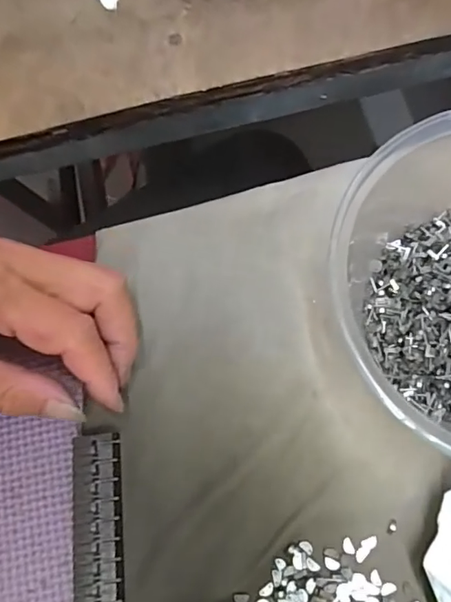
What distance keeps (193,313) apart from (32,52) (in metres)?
0.163

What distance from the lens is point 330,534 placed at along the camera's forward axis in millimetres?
215

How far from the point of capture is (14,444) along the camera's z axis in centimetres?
25.3

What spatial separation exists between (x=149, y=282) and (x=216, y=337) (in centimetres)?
4.7

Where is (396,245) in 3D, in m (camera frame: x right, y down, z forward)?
(0.086, -0.028, 0.237)

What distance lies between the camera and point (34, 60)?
0.278m

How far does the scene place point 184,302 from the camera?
0.837 feet

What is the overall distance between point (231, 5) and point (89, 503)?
0.855 ft

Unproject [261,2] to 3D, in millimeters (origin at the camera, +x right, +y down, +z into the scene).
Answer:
(22, -163, 271)

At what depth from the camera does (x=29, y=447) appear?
25.1cm

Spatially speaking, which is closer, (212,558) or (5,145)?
(212,558)

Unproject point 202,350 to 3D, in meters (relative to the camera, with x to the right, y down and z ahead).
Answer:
(-0.008, 0.023, 0.244)

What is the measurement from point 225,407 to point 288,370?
0.110ft

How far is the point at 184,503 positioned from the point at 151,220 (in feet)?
0.481

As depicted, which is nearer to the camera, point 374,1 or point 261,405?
point 261,405

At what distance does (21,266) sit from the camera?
213mm

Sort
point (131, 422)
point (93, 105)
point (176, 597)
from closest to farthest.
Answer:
point (176, 597) → point (131, 422) → point (93, 105)

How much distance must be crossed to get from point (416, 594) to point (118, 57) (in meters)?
0.293

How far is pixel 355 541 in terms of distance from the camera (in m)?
0.212

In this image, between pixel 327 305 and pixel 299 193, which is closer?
pixel 327 305

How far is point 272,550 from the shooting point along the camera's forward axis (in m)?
0.217

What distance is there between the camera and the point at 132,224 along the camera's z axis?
285 millimetres

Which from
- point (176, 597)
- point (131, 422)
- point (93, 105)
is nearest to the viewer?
point (176, 597)
